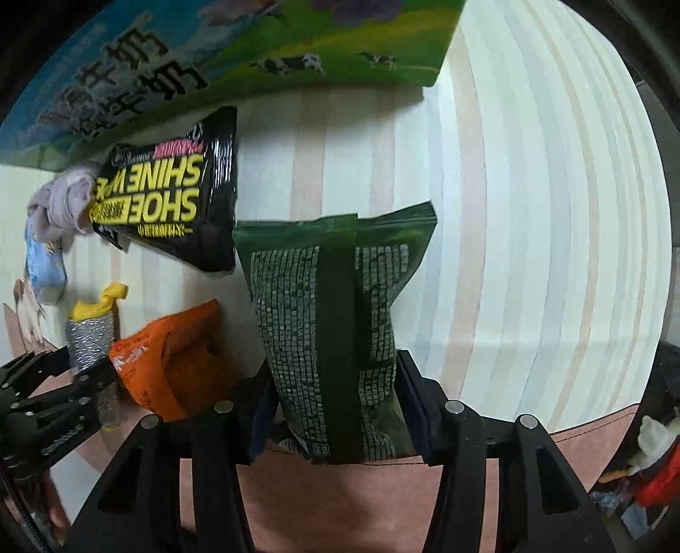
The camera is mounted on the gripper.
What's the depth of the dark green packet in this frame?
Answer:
7.9 cm
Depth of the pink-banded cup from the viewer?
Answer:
I can't find the pink-banded cup in this picture.
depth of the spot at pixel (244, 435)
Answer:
6.4 cm
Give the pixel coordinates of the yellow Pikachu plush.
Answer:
I can't tell, because I don't see any yellow Pikachu plush.
